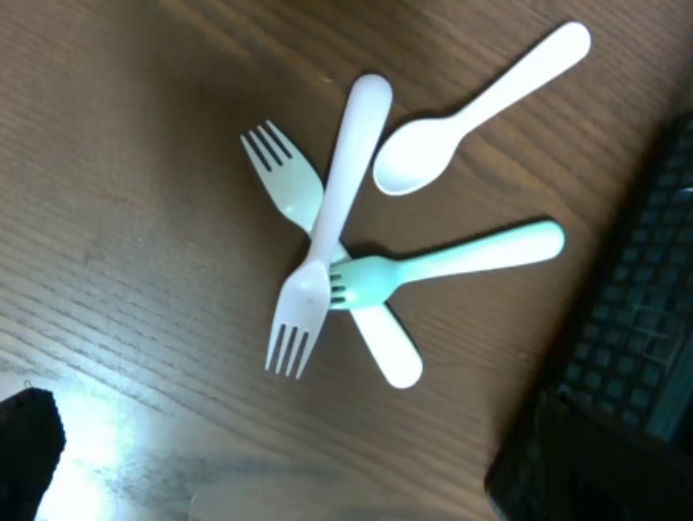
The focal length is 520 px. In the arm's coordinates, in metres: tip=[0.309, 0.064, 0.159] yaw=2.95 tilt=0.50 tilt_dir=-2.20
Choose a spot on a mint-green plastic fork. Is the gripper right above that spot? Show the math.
Mint-green plastic fork: at (369, 277)
Going straight down, the gripper lands at: (213, 299)
Gap right in the picture ≈ 0.078 m
Gap up in the picture ≈ 0.012 m
Picture right, in the arm's axes = (cos(yaw), sin(yaw)) = (cos(2.95), sin(2.95)) = (-0.982, 0.190)
Picture up, in the arm's axes = (-sin(yaw), cos(yaw)) = (-0.190, -0.982)
Move = gap right × picture right + gap up × picture up = 0.078 × (-0.982, 0.190) + 0.012 × (-0.190, -0.982) = (-0.079, 0.003) m
Target = tip + move = (0.309, 0.064) + (-0.079, 0.003) = (0.230, 0.067) m
Length of the move = √((-0.079)² + 0.003²) = 0.079 m
Lined up (within 0.02 m)? 0.079 ≥ 0.02, so no
